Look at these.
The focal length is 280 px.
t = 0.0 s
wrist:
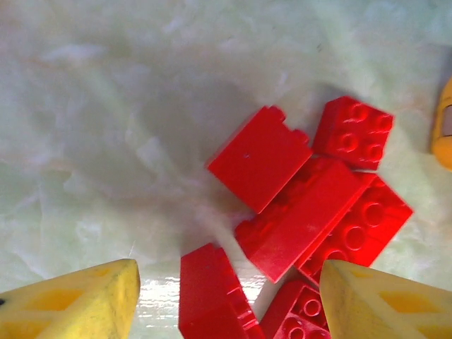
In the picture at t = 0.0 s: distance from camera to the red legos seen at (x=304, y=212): 13.0 cm
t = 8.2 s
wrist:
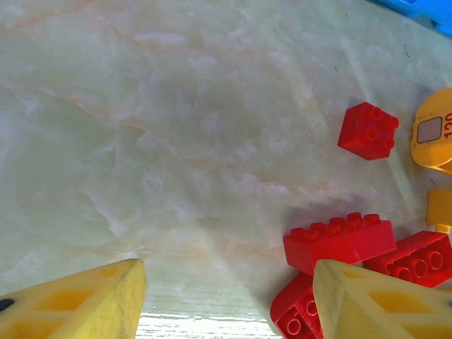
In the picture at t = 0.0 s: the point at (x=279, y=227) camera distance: 13.0 cm
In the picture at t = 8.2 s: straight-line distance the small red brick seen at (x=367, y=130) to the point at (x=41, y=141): 20.4 cm
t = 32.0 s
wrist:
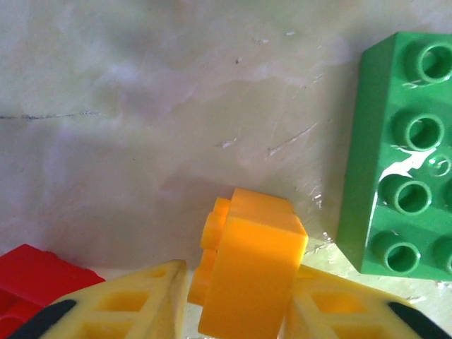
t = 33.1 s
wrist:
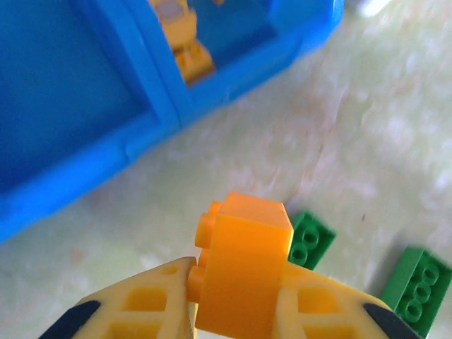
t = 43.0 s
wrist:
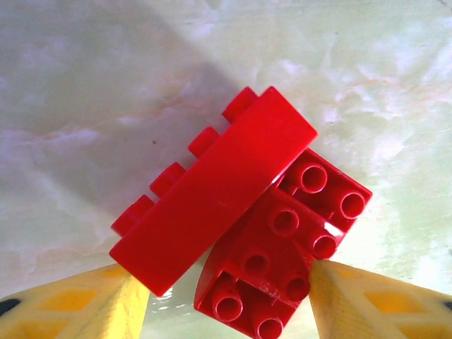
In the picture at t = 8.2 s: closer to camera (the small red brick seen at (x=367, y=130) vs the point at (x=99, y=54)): the point at (x=99, y=54)
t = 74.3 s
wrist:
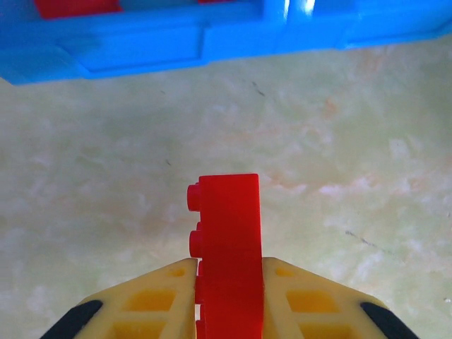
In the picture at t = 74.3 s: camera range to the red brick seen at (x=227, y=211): 8.2 cm
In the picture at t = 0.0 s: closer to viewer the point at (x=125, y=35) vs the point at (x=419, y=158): the point at (x=125, y=35)
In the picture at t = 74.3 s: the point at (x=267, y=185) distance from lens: 18.4 cm
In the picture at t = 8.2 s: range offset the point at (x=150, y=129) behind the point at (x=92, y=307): 10.9 cm
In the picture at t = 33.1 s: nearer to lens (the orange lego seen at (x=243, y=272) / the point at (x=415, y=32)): the orange lego seen at (x=243, y=272)
